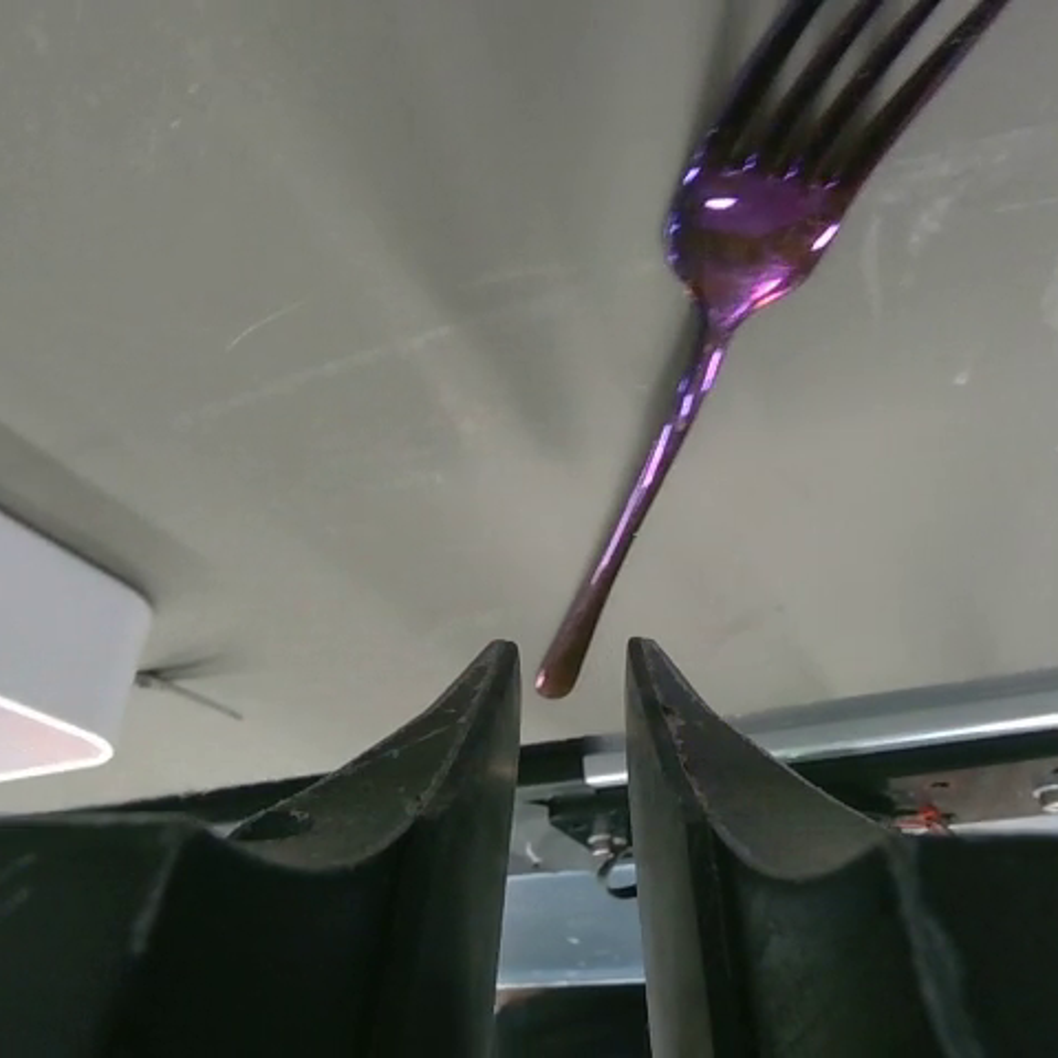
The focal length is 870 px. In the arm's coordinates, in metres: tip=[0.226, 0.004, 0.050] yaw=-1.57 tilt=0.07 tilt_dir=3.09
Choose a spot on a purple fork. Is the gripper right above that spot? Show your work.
Purple fork: pixel (737, 243)
Spot straight below the gripper: (574, 473)
Error right in the picture ≈ 0.024 m
Error up in the picture ≈ 0.057 m
Picture right, in the arm's axes = (cos(yaw), sin(yaw)) = (cos(-1.57), sin(-1.57)) = (0.001, -1.000)
Picture up, in the arm's axes = (-sin(yaw), cos(yaw)) = (1.000, 0.001)
Move = error right × picture right + error up × picture up = 0.024 × (0.001, -1.000) + 0.057 × (1.000, 0.001) = (0.057, -0.024) m
Target = tip + move = (0.226, 0.004) + (0.057, -0.024) = (0.283, -0.020) m
Distance to move = √(0.057² + (-0.024)²) = 0.062 m
Lined up (within 0.02 m)? 0.062 ≥ 0.02, so no
